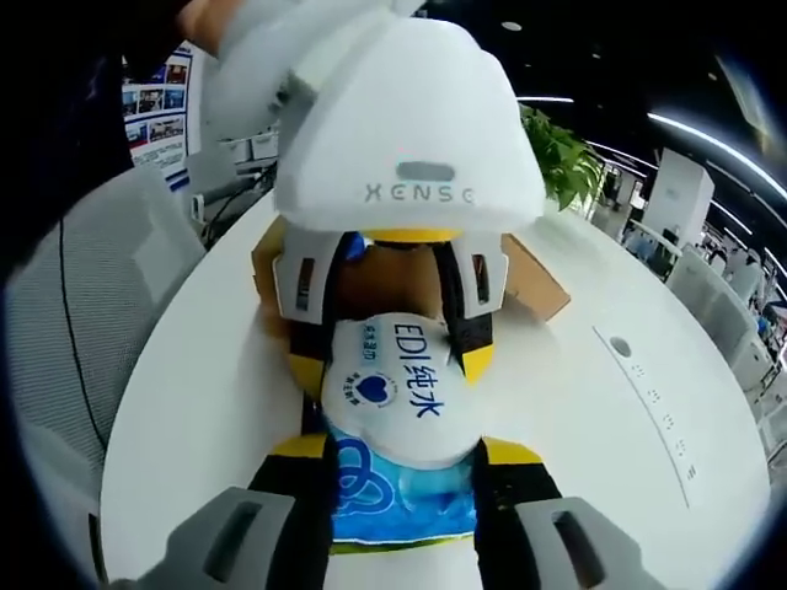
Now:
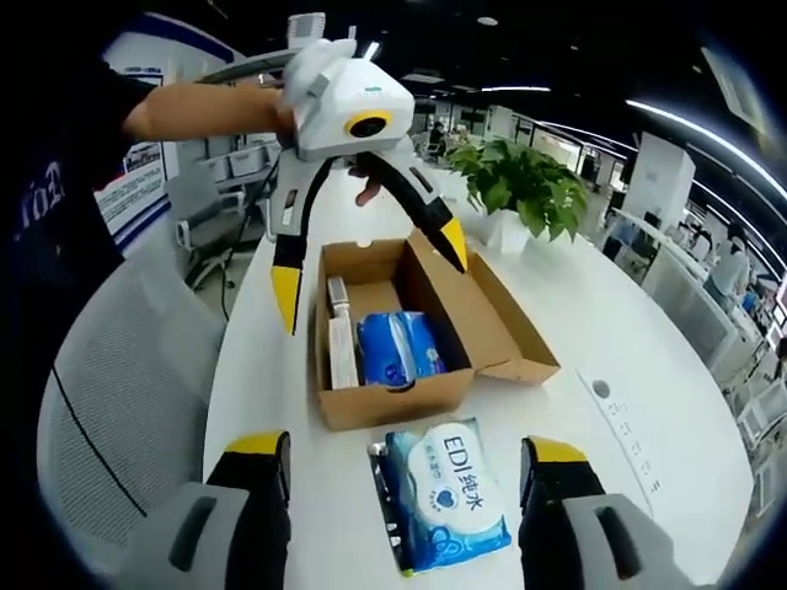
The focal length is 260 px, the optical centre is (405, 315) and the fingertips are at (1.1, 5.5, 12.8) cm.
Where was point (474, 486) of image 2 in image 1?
[429, 381]
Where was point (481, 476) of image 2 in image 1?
[444, 371]
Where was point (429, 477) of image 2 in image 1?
[356, 356]
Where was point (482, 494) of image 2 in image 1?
[442, 397]
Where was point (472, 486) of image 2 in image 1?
[426, 381]
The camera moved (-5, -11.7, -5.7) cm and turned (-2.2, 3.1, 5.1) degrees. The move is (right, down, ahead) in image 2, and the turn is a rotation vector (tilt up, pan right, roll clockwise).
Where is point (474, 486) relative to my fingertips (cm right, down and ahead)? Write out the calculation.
In image 1: (429, 381)
Lens distortion: too large to triangulate
Depth by eye ~ 18.1 cm
Right of the camera ~ 5.8 cm
Down from the camera ~ 14.5 cm
From the fingertips = (right, down, depth) - fingertips = (5.8, 14.5, 18.1) - (1.1, 5.5, 12.8) = (4.7, 9.0, 5.3) cm
Between the fingers? no
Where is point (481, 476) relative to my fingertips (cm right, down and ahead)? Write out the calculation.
In image 1: (444, 371)
Lens distortion: too large to triangulate
Depth by eye ~ 18.9 cm
Right of the camera ~ 6.6 cm
Down from the camera ~ 14.1 cm
From the fingertips = (right, down, depth) - fingertips = (6.6, 14.1, 18.9) - (1.1, 5.5, 12.8) = (5.5, 8.6, 6.1) cm
Between the fingers? no
